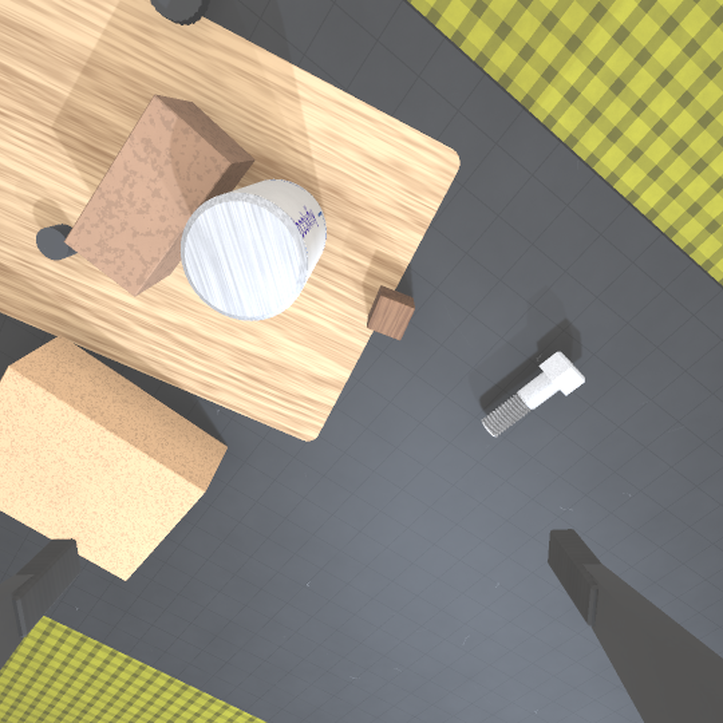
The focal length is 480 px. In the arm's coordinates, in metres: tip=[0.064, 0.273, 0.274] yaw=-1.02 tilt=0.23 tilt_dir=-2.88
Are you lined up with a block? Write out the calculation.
Block: at (390, 312)
Going straight down, the gripper lands at: (362, 260)
Offset right in the picture ≈ 0.022 m
Offset up in the picture ≈ -0.033 m
Picture right, in the arm's axes = (cos(yaw), sin(yaw)) = (cos(-1.02), sin(-1.02)) = (0.523, -0.852)
Picture up, in the arm's axes = (-sin(yaw), cos(yaw)) = (0.852, 0.523)
Move = offset right * picture right + offset up * picture up = 0.022 * (0.523, -0.852) + (-0.033) * (0.852, 0.523) = (-0.017, -0.036) m
Goal = tip + move = (0.064, 0.273) + (-0.017, -0.036) = (0.047, 0.237) m
Length of the move = sqrt((-0.017)^2 + (-0.036)^2) = 0.040 m
Lined up (within 0.02 m)? 0.040 >= 0.02, so no
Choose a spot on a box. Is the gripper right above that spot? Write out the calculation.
Box: at (155, 193)
Going straight down, the gripper lands at: (362, 260)
Offset right in the picture ≈ -0.129 m
Offset up in the picture ≈ 0.057 m
Picture right, in the arm's axes = (cos(yaw), sin(yaw)) = (cos(-1.02), sin(-1.02)) = (0.523, -0.852)
Picture up, in the arm's axes = (-sin(yaw), cos(yaw)) = (0.852, 0.523)
Move = offset right * picture right + offset up * picture up = -0.129 * (0.523, -0.852) + 0.057 * (0.852, 0.523) = (-0.019, 0.140) m
Goal = tip + move = (0.064, 0.273) + (-0.019, 0.140) = (0.045, 0.413) m
Length of the move = sqrt((-0.019)^2 + 0.140^2) = 0.141 m
Lined up (within 0.02 m)? 0.141 >= 0.02, so no
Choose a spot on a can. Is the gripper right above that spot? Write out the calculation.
Can: at (253, 248)
Going straight down, the gripper lands at: (362, 260)
Offset right in the picture ≈ -0.057 m
Offset up in the picture ≈ 0.031 m
Picture right, in the arm's axes = (cos(yaw), sin(yaw)) = (cos(-1.02), sin(-1.02)) = (0.523, -0.852)
Picture up, in the arm's axes = (-sin(yaw), cos(yaw)) = (0.852, 0.523)
Move = offset right * picture right + offset up * picture up = -0.057 * (0.523, -0.852) + 0.031 * (0.852, 0.523) = (-0.003, 0.065) m
Goal = tip + move = (0.064, 0.273) + (-0.003, 0.065) = (0.061, 0.338) m
Length of the move = sqrt((-0.003)^2 + 0.065^2) = 0.065 m
Lined up (within 0.02 m)? 0.065 >= 0.02, so no
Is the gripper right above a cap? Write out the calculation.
Cap: at (54, 241)
Going straight down, the gripper lands at: (362, 260)
Offset right in the picture ≈ -0.237 m
Offset up in the picture ≈ 0.019 m
Picture right, in the arm's axes = (cos(yaw), sin(yaw)) = (cos(-1.02), sin(-1.02)) = (0.523, -0.852)
Picture up, in the arm's axes = (-sin(yaw), cos(yaw)) = (0.852, 0.523)
Move = offset right * picture right + offset up * picture up = -0.237 * (0.523, -0.852) + 0.019 * (0.852, 0.523) = (-0.108, 0.212) m
Goal = tip + move = (0.064, 0.273) + (-0.108, 0.212) = (-0.044, 0.485) m
Length of the move = sqrt((-0.108)^2 + 0.212^2) = 0.238 m
Lined up (within 0.02 m)? 0.238 >= 0.02, so no
